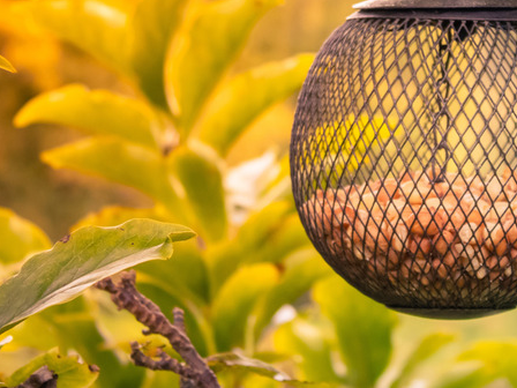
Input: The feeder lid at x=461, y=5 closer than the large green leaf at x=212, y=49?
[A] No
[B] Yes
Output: [B]
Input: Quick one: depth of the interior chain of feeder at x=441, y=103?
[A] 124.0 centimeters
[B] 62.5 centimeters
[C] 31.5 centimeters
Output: [B]
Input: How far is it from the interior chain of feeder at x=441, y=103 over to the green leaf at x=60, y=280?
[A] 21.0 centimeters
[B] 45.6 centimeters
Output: [A]
